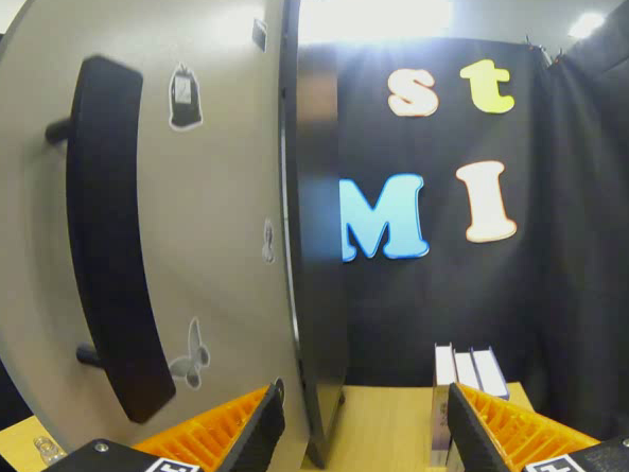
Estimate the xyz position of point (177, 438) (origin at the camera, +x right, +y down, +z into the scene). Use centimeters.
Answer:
(-5.0, 7.7, 9.1)

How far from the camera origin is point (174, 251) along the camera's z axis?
0.20m

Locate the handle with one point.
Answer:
(109, 237)

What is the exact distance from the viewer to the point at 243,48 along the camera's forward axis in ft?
0.95

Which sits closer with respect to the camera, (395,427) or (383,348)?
(395,427)

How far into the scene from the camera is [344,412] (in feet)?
2.10

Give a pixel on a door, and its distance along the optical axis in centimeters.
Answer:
(184, 252), 21.5 centimeters

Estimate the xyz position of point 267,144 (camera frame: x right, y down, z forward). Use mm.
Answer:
(-55, -115, 368)

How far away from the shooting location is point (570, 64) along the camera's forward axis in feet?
2.58

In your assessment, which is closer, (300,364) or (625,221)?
(300,364)

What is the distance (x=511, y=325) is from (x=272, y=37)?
99.2 cm

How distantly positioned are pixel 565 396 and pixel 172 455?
968mm

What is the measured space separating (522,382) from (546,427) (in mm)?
1013

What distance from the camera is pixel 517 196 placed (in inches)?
35.66

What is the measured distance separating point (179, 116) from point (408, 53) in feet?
3.96

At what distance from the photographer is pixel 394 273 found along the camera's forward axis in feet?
3.19

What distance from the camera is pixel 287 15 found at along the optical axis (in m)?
0.39

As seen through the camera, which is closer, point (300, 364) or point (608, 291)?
point (300, 364)

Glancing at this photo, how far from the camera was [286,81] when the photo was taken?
0.40 meters
